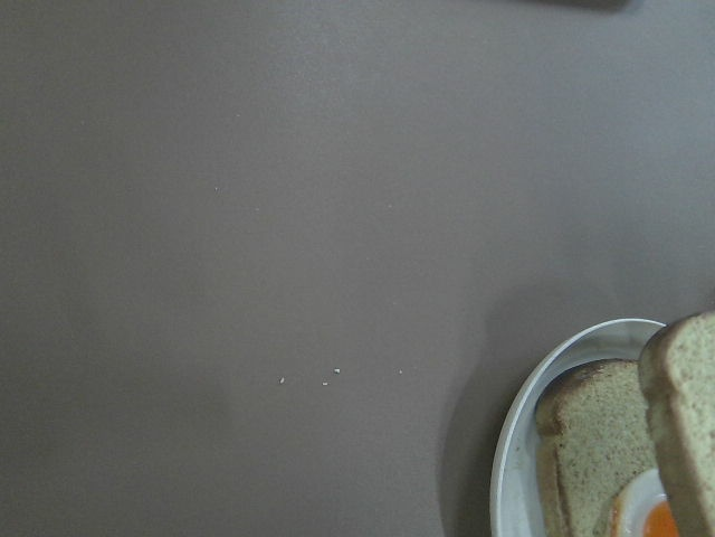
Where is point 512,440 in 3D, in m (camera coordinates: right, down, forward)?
(0.083, 0.091, 0.280)

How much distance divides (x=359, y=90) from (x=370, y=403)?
0.170 meters

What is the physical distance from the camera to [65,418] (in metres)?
0.214

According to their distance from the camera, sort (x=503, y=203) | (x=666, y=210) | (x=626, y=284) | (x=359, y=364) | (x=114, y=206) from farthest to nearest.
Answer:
(x=666, y=210), (x=626, y=284), (x=503, y=203), (x=359, y=364), (x=114, y=206)

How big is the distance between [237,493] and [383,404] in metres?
0.082

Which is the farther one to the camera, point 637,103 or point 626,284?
point 637,103

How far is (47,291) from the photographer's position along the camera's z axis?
0.219 m

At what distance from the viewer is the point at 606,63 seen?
36.3cm

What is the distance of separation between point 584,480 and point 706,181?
0.251 m

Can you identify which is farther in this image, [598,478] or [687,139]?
[687,139]

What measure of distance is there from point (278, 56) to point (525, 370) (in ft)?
0.731

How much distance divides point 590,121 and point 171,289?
0.288 metres

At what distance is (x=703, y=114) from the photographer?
0.394 metres

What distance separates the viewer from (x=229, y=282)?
24.8 cm

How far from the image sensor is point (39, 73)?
0.231m

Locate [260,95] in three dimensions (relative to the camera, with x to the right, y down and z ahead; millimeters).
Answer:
(-50, -90, 267)

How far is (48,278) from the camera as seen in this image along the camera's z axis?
0.220 m

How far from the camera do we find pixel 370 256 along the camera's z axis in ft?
0.908

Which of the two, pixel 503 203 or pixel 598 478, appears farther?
pixel 503 203

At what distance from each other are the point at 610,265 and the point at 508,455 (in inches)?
5.71

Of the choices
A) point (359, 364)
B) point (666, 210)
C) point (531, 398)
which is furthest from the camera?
point (666, 210)

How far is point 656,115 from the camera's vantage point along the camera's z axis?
374 mm

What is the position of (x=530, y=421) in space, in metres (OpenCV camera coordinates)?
(0.096, 0.083, 0.287)
